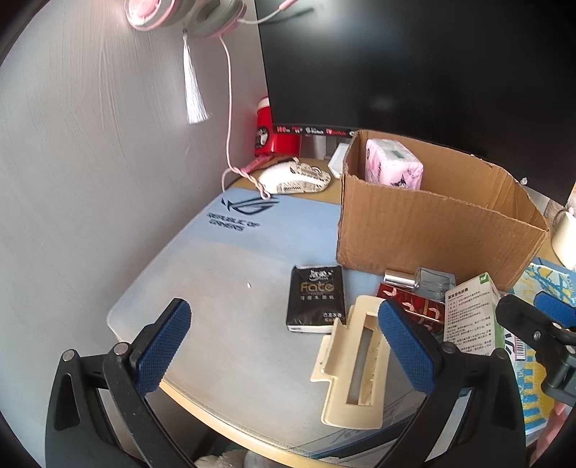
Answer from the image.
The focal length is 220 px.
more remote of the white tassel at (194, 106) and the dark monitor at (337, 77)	white tassel
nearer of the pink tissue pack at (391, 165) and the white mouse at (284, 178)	pink tissue pack
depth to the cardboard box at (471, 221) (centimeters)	12.8
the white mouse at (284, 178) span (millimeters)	116
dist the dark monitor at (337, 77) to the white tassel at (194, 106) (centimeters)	20.6
